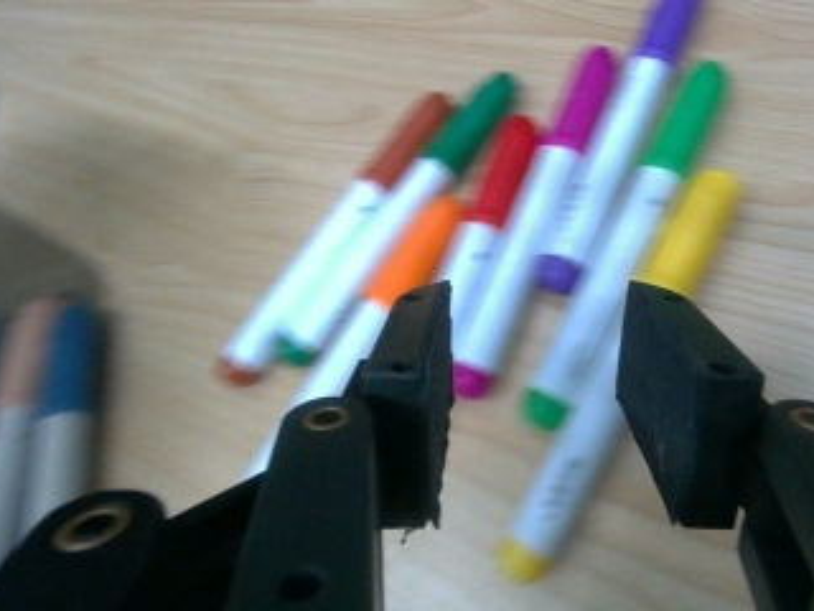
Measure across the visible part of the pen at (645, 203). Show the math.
Physical size ≈ 13.2 cm
Edges: (534, 420), (717, 65)
Apparent size = √((717 − 534)² + (420 − 65)²) = 399 px
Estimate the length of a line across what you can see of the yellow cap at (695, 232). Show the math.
Physical size ≈ 1.6 cm
Edges: (669, 219), (717, 243)
Apparent size = √((717 − 669)² + (243 − 219)²) = 54 px
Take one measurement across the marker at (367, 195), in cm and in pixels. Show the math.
Physical size ≈ 13.3 cm
Edges: (229, 379), (443, 94)
Apparent size = √((443 − 229)² + (379 − 94)²) = 356 px
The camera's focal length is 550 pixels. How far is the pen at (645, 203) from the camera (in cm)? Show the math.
Depth = focal length × physical size / apparent size = 550 × 13.2 / 399 = 18.2 cm
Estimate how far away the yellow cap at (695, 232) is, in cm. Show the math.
Depth = focal length × physical size / apparent size = 550 × 1.6 / 54 = 16.3 cm
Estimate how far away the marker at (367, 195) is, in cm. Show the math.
Depth = focal length × physical size / apparent size = 550 × 13.3 / 356 = 20.5 cm
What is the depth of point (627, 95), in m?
0.19
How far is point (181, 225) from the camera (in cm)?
24.9
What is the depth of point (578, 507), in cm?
15.5
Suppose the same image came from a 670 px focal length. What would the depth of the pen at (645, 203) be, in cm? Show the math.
Depth = focal length × physical size / apparent size = 670 × 13.2 / 399 = 22.2 cm
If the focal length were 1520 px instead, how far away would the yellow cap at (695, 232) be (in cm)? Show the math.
Depth = focal length × physical size / apparent size = 1520 × 1.6 / 54 = 45.0 cm
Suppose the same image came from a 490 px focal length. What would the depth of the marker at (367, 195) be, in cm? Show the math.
Depth = focal length × physical size / apparent size = 490 × 13.3 / 356 = 18.3 cm
